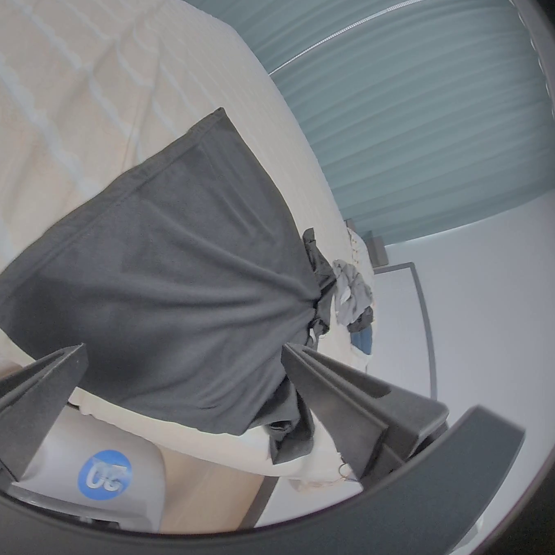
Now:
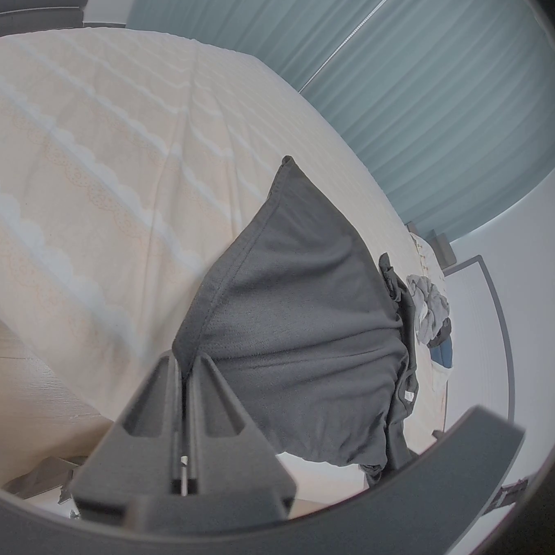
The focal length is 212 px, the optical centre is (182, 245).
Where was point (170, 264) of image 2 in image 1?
[43, 158]
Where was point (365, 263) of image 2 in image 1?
[287, 230]
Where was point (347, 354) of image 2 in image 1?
[245, 303]
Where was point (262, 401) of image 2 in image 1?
[124, 321]
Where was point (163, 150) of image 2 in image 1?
[77, 65]
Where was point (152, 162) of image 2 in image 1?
[60, 72]
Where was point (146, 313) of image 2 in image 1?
[4, 196]
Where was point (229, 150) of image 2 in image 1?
[151, 81]
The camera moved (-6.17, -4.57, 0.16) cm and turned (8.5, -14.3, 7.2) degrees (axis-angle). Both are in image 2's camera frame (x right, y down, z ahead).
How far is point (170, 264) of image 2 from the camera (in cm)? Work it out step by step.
Match in image 1: (43, 158)
Lens distortion: too large to triangulate
Depth by eye ≈ 15.9 cm
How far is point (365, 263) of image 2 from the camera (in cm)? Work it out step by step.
Match in image 1: (287, 230)
Lens distortion: too large to triangulate
Depth by eye ≈ 30.0 cm
